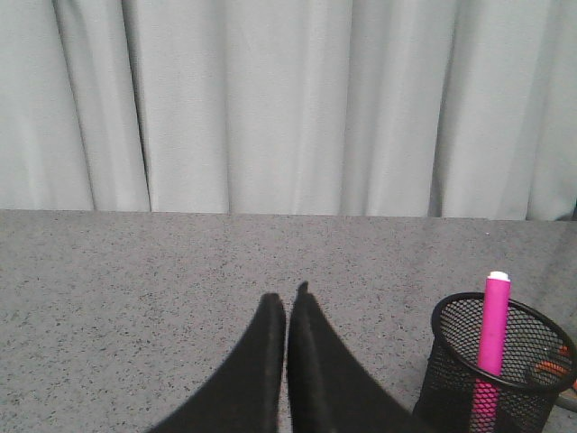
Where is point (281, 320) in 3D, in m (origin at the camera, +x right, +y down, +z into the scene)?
(-0.002, 0.026, 0.095)

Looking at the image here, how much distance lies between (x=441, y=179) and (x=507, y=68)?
172 millimetres

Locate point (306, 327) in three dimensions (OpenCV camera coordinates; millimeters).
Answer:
(4, 27, 92)

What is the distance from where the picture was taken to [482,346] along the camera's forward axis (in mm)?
281

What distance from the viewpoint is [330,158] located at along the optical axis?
1.956ft

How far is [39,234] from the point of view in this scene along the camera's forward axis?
535 millimetres

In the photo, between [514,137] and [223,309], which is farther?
[514,137]

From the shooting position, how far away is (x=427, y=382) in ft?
1.024

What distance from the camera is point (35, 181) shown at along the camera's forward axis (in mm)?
575

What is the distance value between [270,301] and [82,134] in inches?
21.11

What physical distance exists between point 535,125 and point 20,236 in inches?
26.57

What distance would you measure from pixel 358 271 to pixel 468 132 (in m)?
0.260

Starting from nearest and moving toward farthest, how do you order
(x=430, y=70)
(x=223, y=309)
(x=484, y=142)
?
(x=223, y=309) → (x=430, y=70) → (x=484, y=142)

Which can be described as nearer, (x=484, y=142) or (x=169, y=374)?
(x=169, y=374)

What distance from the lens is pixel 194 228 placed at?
1.878 ft

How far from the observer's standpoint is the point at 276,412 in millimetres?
66

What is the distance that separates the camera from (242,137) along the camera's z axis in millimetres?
610

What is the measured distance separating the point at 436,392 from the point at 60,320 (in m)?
0.325

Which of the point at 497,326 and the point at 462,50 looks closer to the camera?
the point at 497,326

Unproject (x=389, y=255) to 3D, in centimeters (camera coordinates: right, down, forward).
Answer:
(12.4, 7.1, 55.1)

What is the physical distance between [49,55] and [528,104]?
593mm

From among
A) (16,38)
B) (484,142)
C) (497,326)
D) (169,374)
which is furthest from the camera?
(484,142)

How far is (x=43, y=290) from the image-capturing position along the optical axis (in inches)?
17.50
